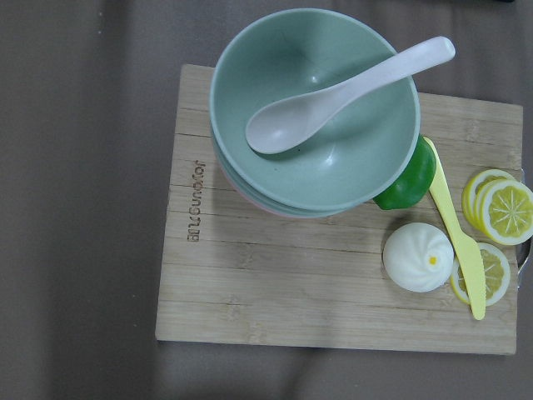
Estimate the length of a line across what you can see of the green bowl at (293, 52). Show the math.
True size ≈ 13.5 cm
Opposite edges: (238, 34), (389, 185)
Size in the image = √((389 − 238)² + (185 − 34)²) = 214 px
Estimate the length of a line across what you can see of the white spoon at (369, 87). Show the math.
True size ≈ 14.9 cm
Opposite edges: (248, 140), (455, 51)
Size in the image = √((455 − 248)² + (140 − 51)²) = 225 px
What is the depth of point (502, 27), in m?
0.390
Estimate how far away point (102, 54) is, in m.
0.344
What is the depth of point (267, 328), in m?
0.338
